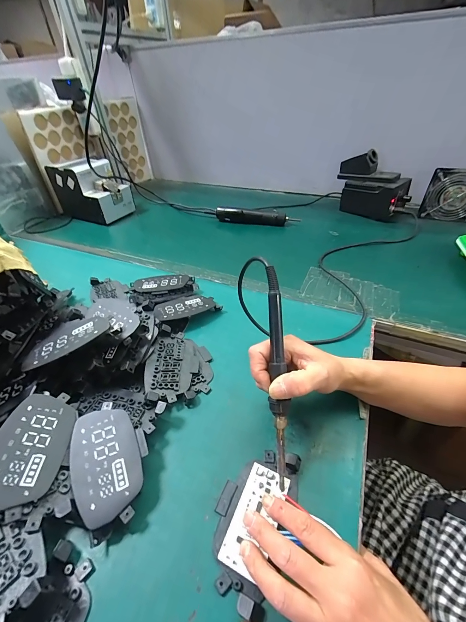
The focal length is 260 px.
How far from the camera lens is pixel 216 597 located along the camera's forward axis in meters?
0.209

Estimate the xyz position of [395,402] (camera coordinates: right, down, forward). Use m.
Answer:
(0.190, 0.106, 0.309)

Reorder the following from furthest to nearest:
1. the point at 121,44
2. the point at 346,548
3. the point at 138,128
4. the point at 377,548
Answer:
1. the point at 138,128
2. the point at 121,44
3. the point at 377,548
4. the point at 346,548

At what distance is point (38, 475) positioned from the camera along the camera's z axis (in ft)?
0.812

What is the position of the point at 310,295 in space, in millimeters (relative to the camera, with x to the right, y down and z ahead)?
(146, -29, 497)

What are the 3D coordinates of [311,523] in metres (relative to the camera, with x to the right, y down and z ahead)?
(0.064, 0.173, 0.215)

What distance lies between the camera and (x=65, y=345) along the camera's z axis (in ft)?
1.053

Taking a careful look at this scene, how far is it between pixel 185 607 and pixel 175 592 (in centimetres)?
1.2

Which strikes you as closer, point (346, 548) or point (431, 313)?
point (346, 548)

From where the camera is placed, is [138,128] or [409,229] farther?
[138,128]

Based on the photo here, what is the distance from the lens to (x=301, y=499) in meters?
0.257

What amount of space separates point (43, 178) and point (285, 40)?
0.785m

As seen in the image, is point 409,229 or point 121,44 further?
point 121,44

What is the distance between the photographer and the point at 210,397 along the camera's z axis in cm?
34.0

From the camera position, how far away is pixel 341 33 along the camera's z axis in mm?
632

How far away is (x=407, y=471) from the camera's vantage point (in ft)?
1.365

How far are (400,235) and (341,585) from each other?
0.707 meters

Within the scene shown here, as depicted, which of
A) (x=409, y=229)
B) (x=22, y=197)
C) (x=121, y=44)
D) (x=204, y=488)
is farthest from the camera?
(x=121, y=44)

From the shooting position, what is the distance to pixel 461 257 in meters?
0.575

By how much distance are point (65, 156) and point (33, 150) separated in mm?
97

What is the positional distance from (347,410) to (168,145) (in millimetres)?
1227

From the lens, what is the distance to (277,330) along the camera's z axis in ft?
0.860

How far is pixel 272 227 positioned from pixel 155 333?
49.2cm
